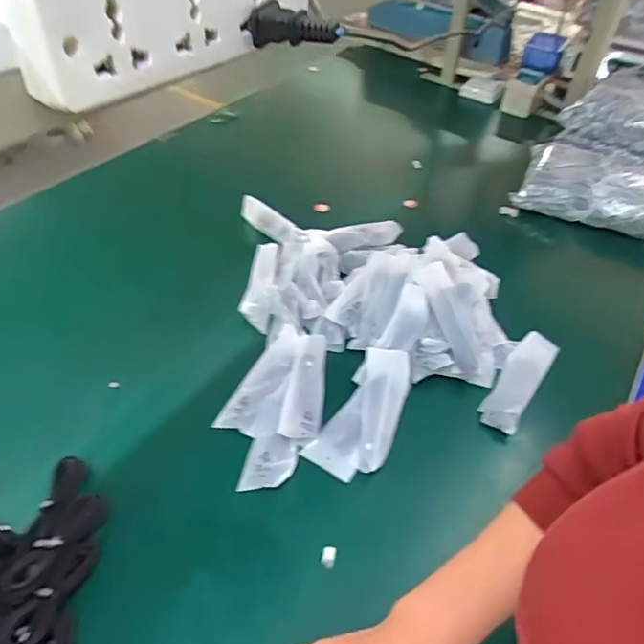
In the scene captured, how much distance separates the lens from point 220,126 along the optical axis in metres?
1.189

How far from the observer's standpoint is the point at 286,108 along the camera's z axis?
1280mm

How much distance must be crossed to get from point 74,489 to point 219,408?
0.181 metres

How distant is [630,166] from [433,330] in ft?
2.244

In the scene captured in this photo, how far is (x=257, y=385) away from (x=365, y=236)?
33.1 cm

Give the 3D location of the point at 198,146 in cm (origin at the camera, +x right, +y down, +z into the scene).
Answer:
(-28.5, -40.8, 125.6)

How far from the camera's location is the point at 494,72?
5.016 feet

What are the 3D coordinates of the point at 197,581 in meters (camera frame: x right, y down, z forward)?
(-0.124, 0.260, 0.551)

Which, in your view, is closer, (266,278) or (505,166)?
(266,278)

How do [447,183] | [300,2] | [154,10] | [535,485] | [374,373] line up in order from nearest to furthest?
[154,10] < [300,2] < [535,485] < [374,373] < [447,183]

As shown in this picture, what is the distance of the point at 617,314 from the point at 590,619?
1081mm

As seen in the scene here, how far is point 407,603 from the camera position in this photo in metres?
0.393

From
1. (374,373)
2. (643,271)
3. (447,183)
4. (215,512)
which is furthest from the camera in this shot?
(447,183)

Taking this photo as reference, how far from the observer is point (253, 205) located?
928 mm

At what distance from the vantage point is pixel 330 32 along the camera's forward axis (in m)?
0.278

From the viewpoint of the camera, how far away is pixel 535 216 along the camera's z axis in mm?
1029

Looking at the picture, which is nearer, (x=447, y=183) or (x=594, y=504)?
(x=594, y=504)

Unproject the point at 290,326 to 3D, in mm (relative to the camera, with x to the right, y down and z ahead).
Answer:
(-41, 6, 719)

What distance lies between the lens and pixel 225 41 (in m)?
0.280

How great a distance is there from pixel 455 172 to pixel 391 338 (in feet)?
2.243

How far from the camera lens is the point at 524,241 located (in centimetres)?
107.5

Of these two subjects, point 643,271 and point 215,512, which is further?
point 643,271

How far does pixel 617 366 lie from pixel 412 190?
0.622 meters
